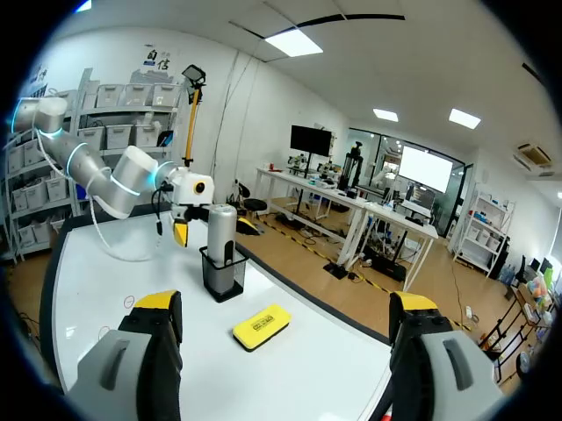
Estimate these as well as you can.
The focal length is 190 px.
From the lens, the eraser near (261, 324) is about 0.28 m away.
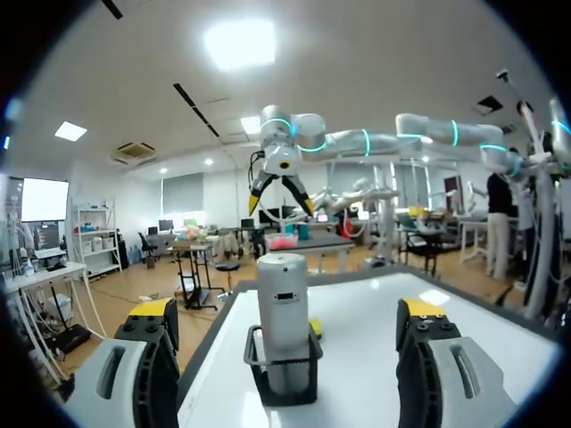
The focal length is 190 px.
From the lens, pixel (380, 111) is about 2.53 m away.
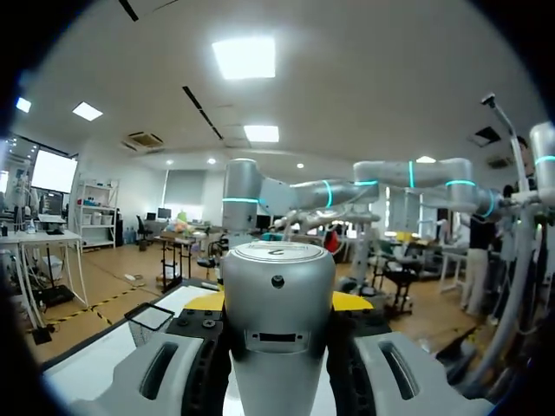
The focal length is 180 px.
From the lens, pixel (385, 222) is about 4.75 m away.
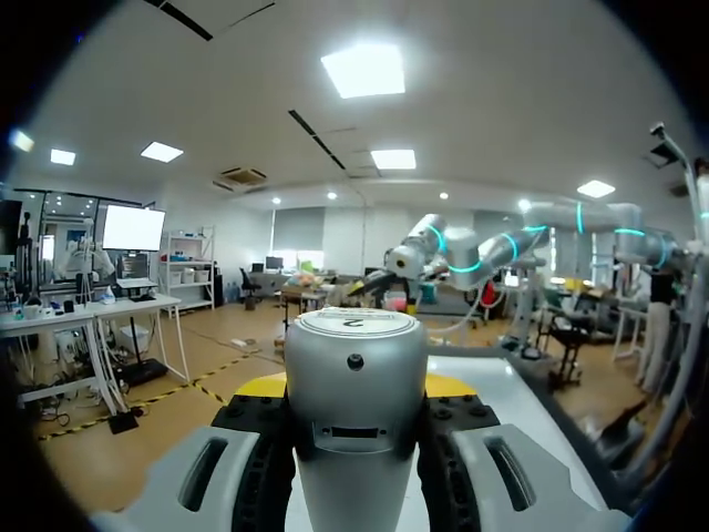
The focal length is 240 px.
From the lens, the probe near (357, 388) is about 0.07 m away.
